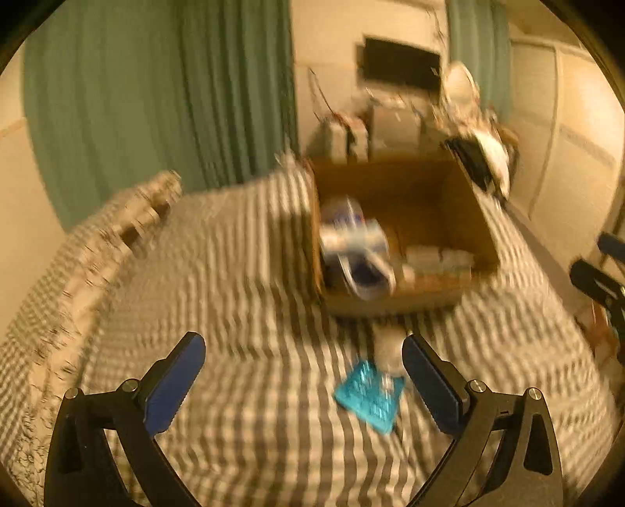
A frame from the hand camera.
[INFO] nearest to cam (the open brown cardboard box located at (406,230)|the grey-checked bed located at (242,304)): the grey-checked bed
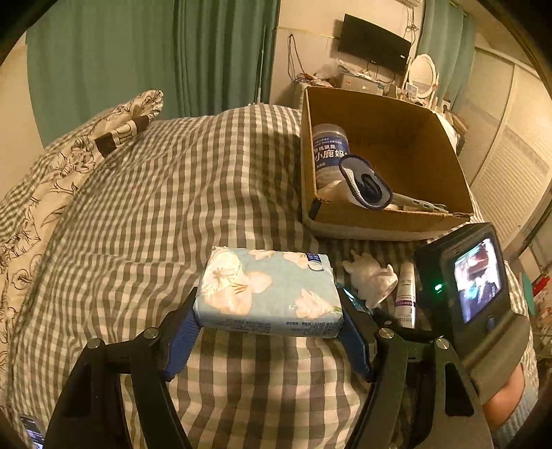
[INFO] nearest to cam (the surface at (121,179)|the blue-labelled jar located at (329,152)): the blue-labelled jar located at (329,152)
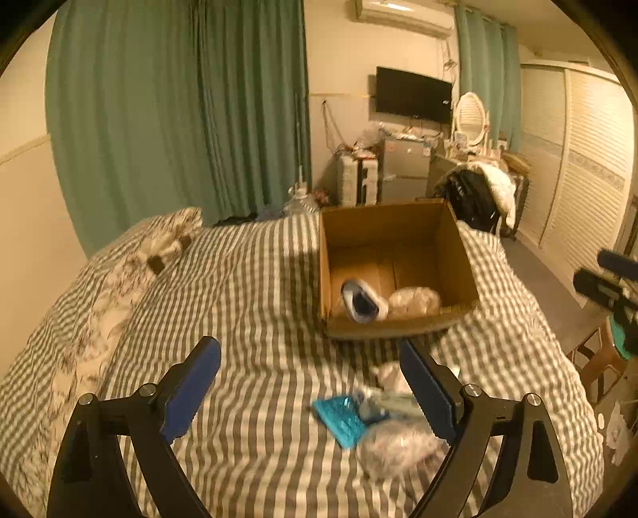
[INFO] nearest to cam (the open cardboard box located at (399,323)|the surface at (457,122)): the open cardboard box located at (399,323)
